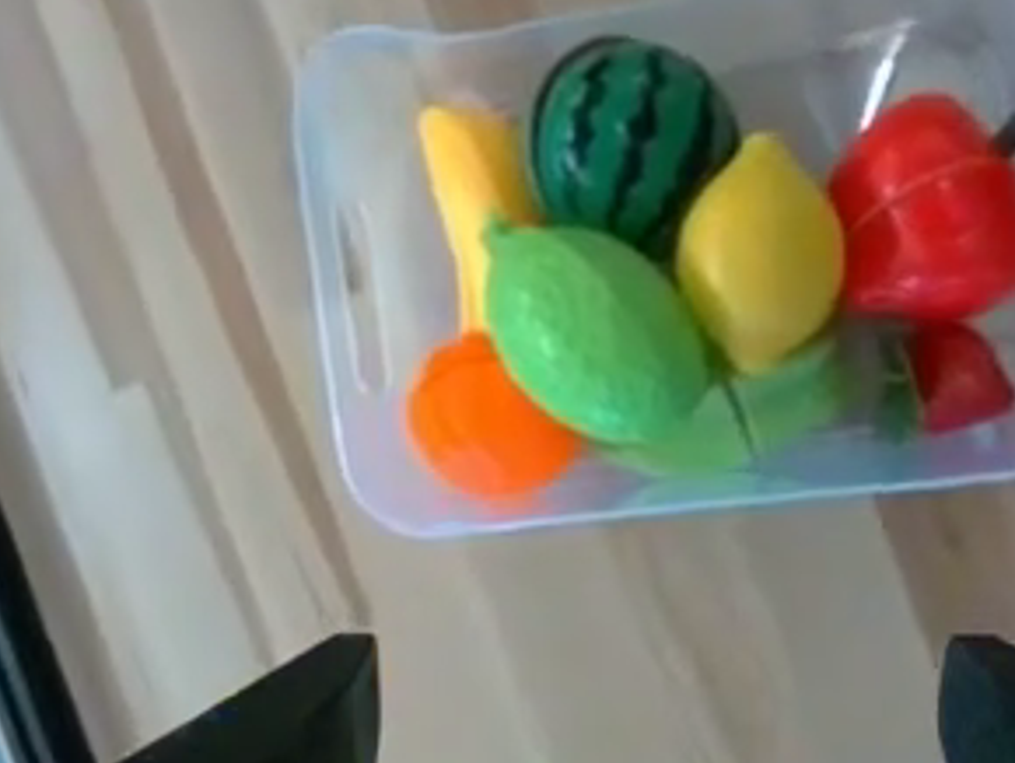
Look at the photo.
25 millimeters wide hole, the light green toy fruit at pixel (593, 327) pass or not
no
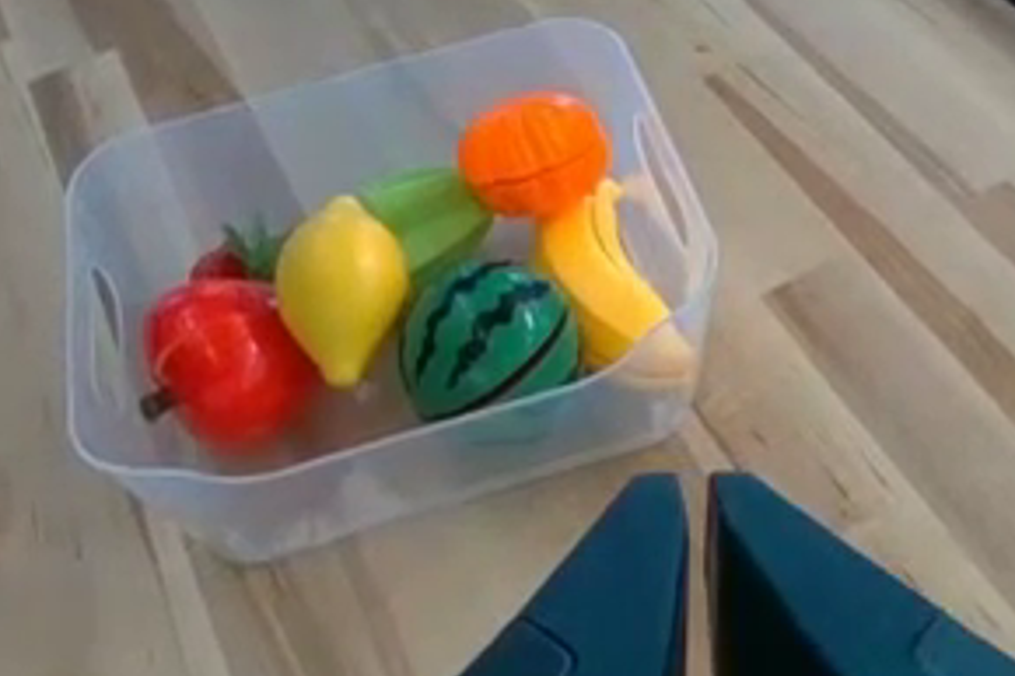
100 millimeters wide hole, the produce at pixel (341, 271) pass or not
yes
